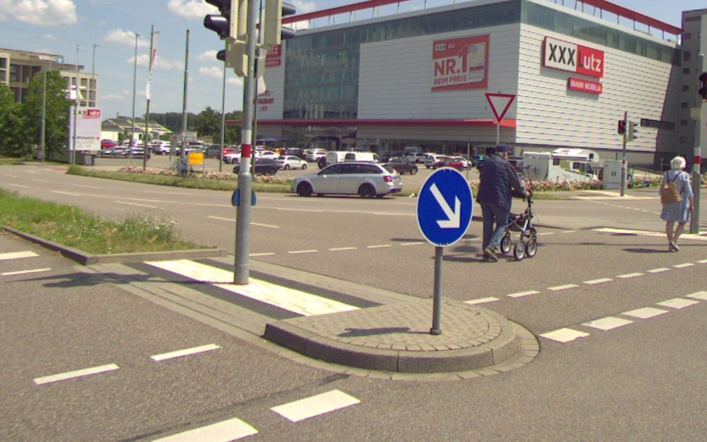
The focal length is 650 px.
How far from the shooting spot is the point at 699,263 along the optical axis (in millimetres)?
9404

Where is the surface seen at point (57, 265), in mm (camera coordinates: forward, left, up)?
(8160, 3652, -512)

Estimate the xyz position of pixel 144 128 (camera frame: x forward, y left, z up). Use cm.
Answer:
(5049, 1633, 695)

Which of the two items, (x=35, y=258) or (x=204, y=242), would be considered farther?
(x=204, y=242)

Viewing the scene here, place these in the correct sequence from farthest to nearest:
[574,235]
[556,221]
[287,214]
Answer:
[287,214], [556,221], [574,235]

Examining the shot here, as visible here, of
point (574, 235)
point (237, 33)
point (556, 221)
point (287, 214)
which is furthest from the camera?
point (287, 214)

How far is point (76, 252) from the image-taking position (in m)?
8.62

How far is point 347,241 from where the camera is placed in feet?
36.3

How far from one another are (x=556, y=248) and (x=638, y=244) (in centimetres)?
158

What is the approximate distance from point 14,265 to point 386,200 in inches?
619

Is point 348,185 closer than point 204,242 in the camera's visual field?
No

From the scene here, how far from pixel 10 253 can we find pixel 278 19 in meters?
4.95

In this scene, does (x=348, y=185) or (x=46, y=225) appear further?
(x=348, y=185)

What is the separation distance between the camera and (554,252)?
10.2 meters

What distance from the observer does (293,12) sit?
23.6 feet

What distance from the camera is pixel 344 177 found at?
25674mm

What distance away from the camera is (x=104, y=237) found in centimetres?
968

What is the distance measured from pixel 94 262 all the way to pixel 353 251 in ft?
12.1

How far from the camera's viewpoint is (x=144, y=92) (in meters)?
49.3

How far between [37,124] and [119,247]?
6955 centimetres

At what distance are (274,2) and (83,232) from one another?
4922 mm

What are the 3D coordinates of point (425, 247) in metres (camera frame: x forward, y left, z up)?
(10.60, -1.16, -0.40)

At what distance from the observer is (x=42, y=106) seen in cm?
6821
